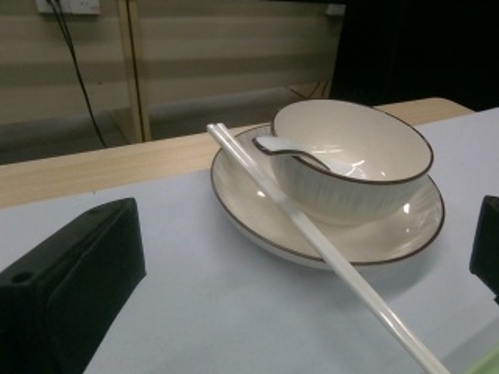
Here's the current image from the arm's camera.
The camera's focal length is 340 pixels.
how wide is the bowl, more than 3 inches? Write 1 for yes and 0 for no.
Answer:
1
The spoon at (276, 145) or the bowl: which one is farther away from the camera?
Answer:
bowl
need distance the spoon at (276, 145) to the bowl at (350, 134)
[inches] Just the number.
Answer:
4.5
